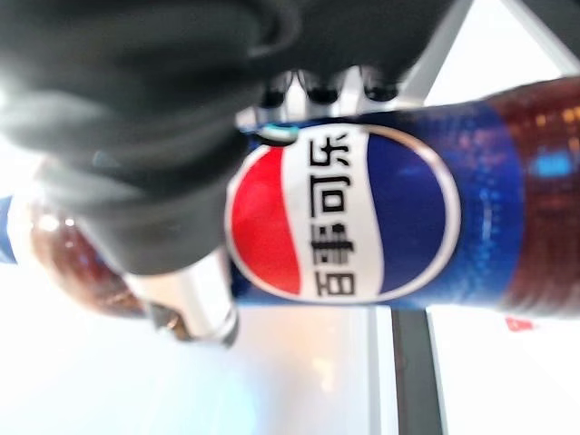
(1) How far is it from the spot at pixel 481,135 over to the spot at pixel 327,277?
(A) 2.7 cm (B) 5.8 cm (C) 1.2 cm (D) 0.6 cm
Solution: B
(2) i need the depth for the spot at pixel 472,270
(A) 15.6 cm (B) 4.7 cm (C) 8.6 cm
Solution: C
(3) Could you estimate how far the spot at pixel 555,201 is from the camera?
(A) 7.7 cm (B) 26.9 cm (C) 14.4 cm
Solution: A
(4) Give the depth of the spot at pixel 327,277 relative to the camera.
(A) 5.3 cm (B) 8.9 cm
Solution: B
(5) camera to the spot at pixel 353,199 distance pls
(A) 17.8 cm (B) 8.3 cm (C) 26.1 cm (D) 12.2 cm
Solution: B
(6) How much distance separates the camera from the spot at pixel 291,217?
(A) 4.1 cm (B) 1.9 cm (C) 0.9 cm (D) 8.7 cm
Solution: D
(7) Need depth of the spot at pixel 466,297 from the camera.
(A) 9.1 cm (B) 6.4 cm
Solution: A
